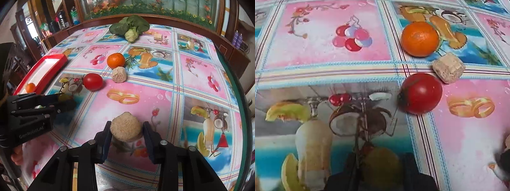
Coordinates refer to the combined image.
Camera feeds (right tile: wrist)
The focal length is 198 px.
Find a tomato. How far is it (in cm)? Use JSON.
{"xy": [421, 93], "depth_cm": 13.0}
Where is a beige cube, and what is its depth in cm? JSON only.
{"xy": [448, 68], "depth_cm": 15.8}
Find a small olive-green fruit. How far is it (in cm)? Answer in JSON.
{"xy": [381, 169], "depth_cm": 10.2}
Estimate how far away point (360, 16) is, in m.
0.215
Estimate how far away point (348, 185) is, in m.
0.084
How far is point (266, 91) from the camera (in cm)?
14.5
